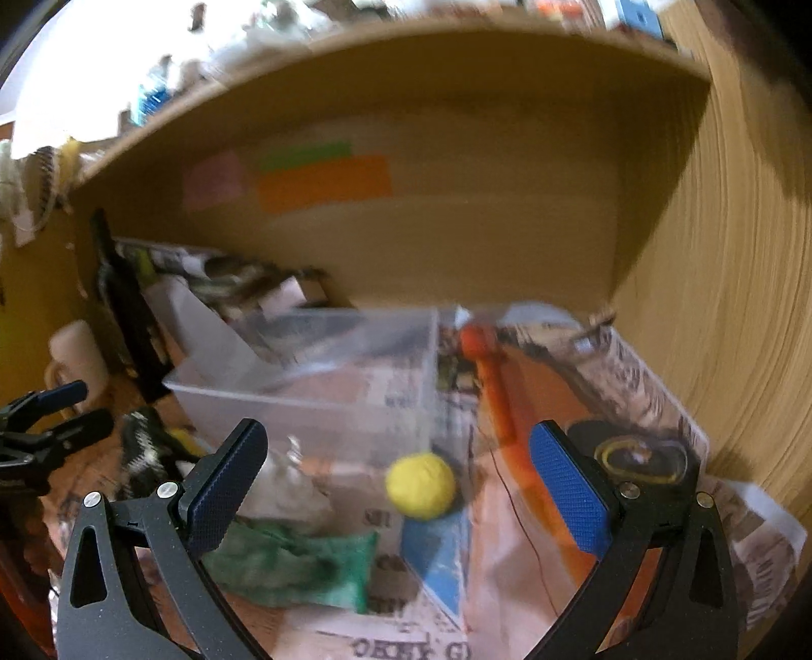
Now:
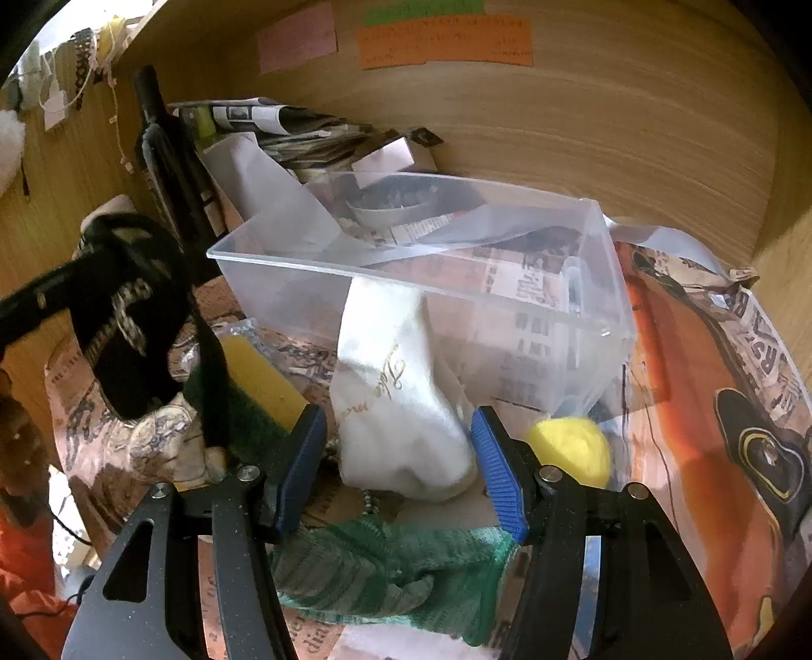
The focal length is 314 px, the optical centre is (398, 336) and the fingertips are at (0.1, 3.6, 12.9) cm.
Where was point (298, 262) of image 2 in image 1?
[227, 392]
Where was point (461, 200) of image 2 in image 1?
[343, 326]
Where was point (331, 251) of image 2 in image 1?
[250, 374]
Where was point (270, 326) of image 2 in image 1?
[213, 435]
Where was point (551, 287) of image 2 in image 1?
[414, 381]
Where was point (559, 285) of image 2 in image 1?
[419, 378]
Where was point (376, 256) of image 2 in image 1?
[283, 375]
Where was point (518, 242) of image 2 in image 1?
[389, 351]
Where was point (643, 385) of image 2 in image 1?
[489, 436]
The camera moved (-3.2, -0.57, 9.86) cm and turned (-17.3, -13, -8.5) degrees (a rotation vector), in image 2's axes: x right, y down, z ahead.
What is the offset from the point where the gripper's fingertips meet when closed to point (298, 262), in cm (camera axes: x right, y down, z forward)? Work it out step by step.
Same point in image 1: (227, 392)
Lens distortion: too large to triangulate
Estimated depth ~ 15.6 cm
Right of the camera ~ -5.3 cm
Down from the camera ~ -3.9 cm
Offset = (right, down, depth) - fingertips = (-5.3, -3.9, 15.6) - (0.1, 3.6, 12.9) = (-5.4, -7.5, 2.7) cm
Is that point where the fingertips would close? no
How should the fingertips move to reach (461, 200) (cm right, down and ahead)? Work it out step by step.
Same point in image 1: (343, 326)
Lens distortion: too large to triangulate
Estimated depth ~ 25.9 cm
Right of the camera ~ 5.6 cm
Down from the camera ~ -12.2 cm
Offset = (right, down, depth) - fingertips = (5.6, -12.2, 25.9) - (0.1, 3.6, 12.9) = (5.5, -15.8, 13.0) cm
Is that point where the fingertips would close? no
